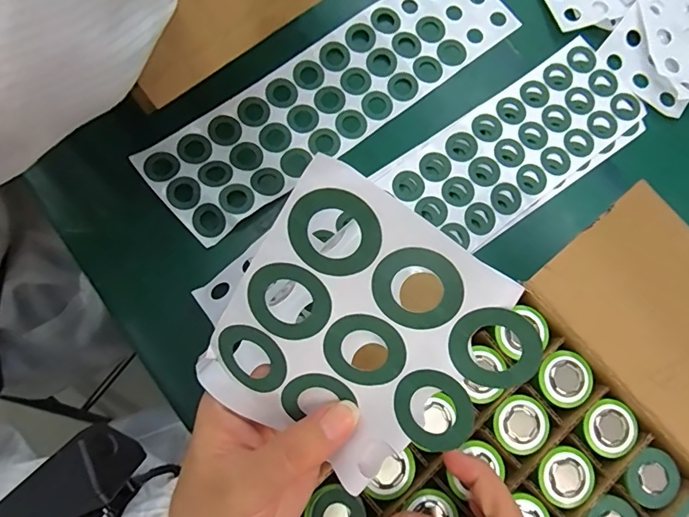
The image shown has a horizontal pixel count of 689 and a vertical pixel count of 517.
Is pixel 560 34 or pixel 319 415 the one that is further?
pixel 560 34

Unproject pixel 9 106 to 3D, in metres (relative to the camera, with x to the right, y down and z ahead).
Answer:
(-0.178, -0.081, 0.268)

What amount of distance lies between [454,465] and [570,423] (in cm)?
7.4

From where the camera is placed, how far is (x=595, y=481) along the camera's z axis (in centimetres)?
24.4

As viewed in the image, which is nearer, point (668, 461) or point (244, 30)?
point (668, 461)

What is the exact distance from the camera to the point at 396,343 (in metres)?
0.17

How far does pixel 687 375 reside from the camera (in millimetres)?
243

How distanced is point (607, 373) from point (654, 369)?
26mm

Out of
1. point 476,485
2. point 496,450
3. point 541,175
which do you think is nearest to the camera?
point 476,485

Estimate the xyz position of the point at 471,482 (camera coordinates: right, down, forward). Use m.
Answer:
(0.066, 0.116, 0.227)

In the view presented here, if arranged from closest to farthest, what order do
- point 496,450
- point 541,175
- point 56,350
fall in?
1. point 496,450
2. point 541,175
3. point 56,350

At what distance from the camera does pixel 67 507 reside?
209mm

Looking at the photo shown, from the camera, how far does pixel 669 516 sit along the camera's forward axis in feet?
0.78

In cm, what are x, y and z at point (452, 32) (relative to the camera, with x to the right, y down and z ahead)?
(11.5, -23.5, 48.3)

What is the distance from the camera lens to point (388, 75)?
1.559ft

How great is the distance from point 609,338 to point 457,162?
24.2cm

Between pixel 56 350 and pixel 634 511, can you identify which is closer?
pixel 634 511

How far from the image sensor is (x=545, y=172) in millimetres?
440

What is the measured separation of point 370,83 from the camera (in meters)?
0.47

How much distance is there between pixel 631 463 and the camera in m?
0.24

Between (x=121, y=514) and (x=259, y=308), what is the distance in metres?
0.13

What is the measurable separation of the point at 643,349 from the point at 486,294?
0.534 ft
